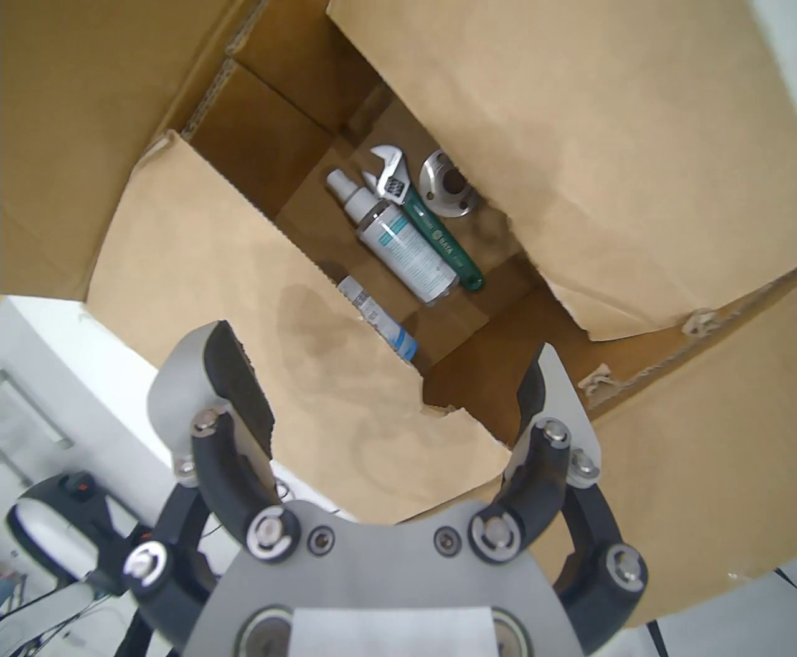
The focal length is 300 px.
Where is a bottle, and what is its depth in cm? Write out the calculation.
Location: (386, 231)
Opposite edges: (329, 173), (448, 293)
Apparent span = √((448 - 329)² + (293 - 173)²) = 169 px
Actual span ≈ 14.6 cm
Depth = focal length · actual span / apparent span = 300 · 14.6 / 169 = 25.9 cm
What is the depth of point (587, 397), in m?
0.148
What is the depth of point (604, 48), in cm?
9.5
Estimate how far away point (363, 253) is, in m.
0.282
